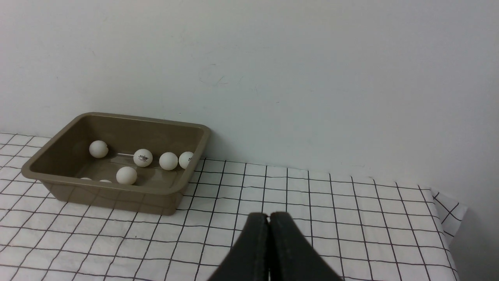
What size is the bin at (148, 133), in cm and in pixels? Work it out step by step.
Actual span: about 31.0 cm
Opposite edges: (38, 151), (193, 171)
Apparent span = sqrt((193 - 38)^2 + (171 - 151)^2) = 156 px
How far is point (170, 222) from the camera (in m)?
0.66
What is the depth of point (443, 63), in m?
0.62
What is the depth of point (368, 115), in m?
0.70
